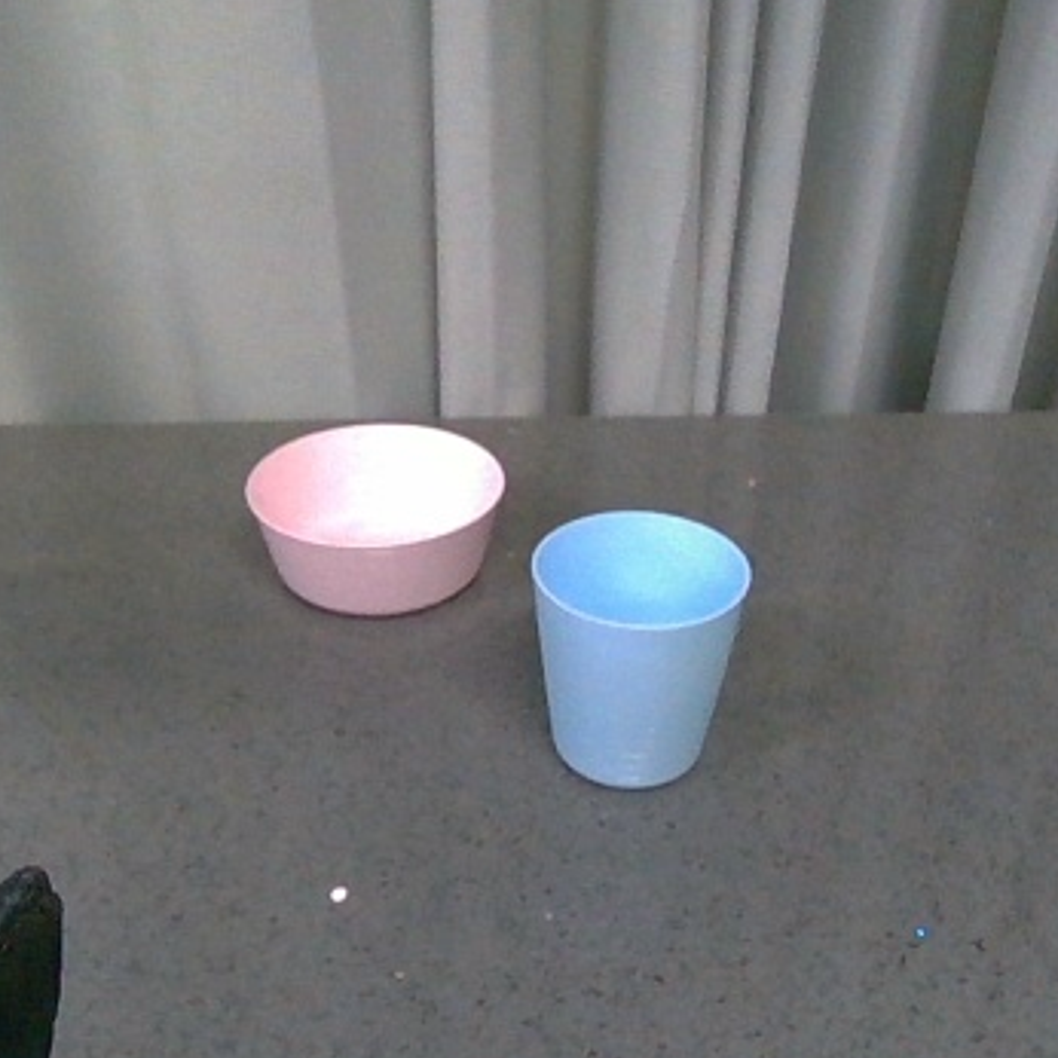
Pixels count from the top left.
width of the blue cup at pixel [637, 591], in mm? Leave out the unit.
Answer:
65
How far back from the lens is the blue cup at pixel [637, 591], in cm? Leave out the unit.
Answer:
47.3
